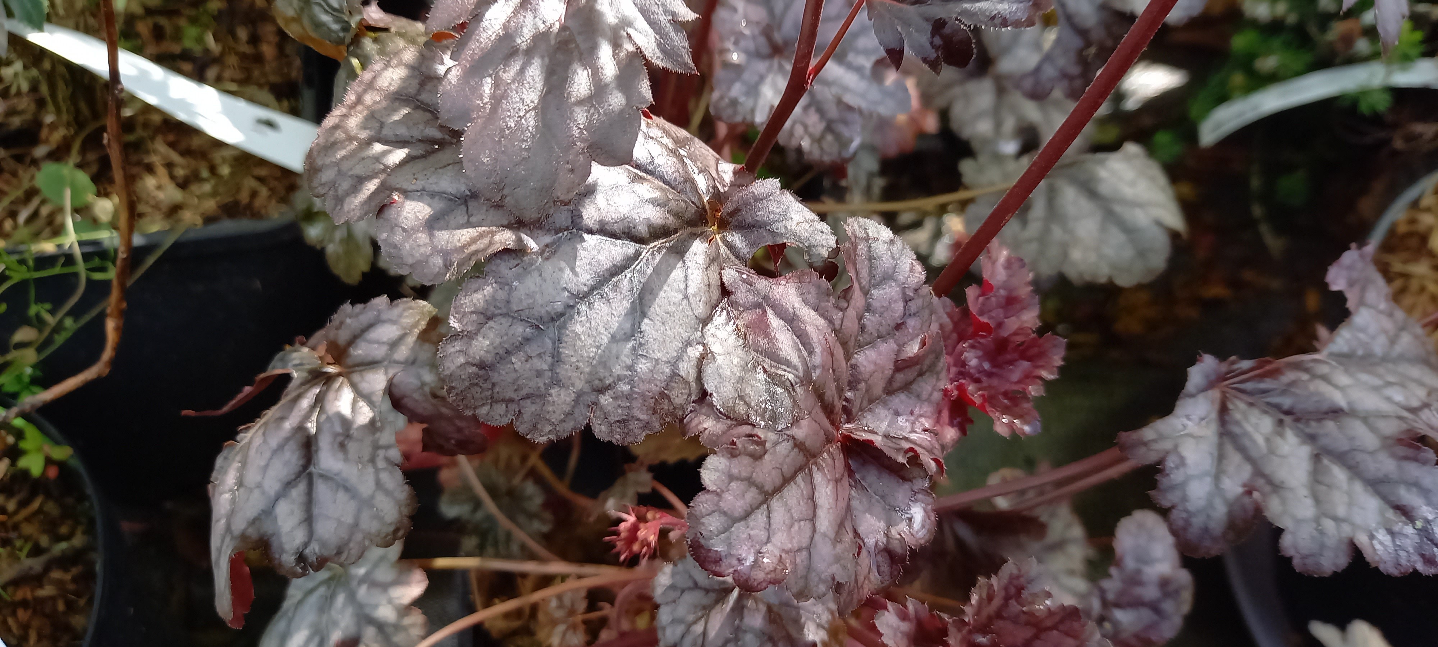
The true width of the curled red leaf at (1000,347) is 0.027 metres.
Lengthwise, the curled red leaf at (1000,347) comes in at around 0.043 metres.
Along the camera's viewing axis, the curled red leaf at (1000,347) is 0.195 metres out.
